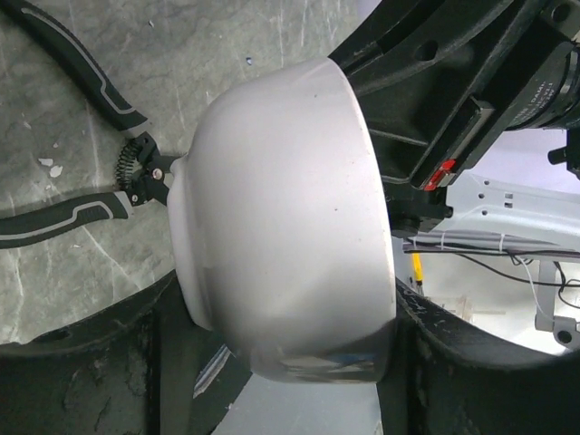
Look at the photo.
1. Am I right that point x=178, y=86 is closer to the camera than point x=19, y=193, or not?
No.
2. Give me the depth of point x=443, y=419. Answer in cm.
6.2 cm.
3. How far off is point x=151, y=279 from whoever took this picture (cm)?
29.6 cm.
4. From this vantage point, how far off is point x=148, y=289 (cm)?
10.8 cm.
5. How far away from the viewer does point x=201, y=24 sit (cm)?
33.1 cm.
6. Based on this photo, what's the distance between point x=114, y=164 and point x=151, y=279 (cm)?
8.8 cm.
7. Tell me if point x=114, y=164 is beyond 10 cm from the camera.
Yes.
